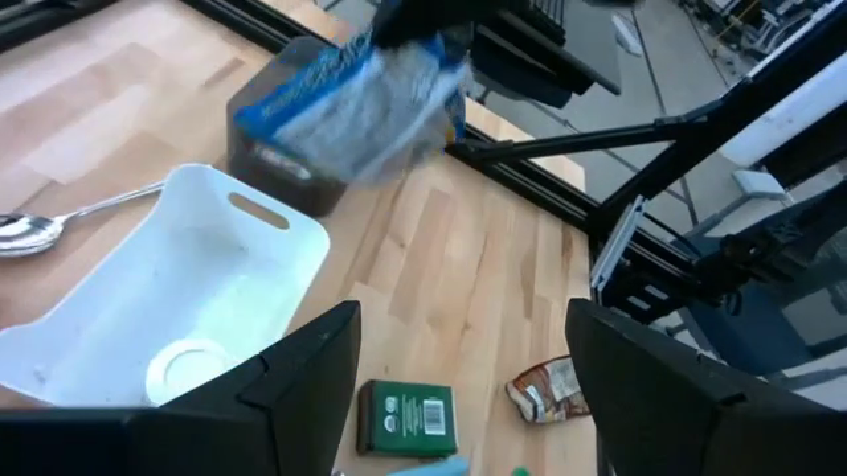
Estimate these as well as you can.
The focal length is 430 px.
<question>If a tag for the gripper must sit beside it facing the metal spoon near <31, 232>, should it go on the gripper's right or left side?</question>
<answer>Left</answer>
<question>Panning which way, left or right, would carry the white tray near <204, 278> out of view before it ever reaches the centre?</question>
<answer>Right</answer>
